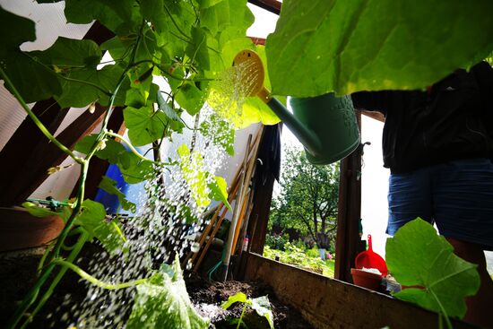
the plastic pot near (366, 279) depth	4.0 ft
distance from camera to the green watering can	2.7 ft
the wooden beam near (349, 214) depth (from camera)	6.1 ft
